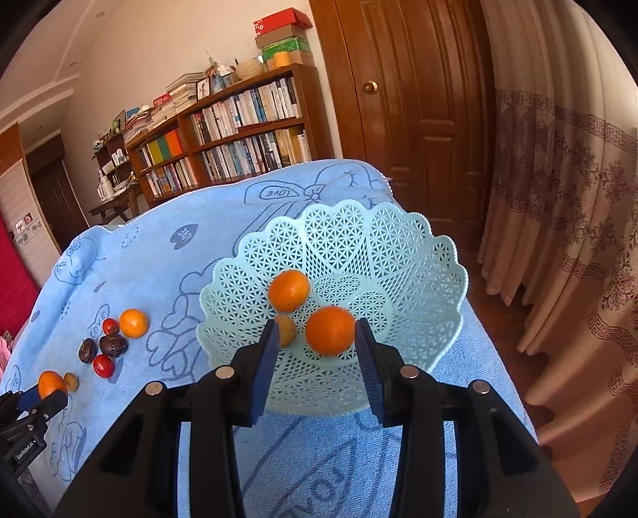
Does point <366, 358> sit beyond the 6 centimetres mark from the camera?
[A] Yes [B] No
[A]
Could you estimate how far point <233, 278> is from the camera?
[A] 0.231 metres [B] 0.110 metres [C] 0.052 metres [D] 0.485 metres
[A]
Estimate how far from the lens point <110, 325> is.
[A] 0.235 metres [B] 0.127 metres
[A]
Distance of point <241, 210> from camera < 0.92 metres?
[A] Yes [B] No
[A]
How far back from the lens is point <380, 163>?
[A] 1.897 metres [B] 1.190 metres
[B]
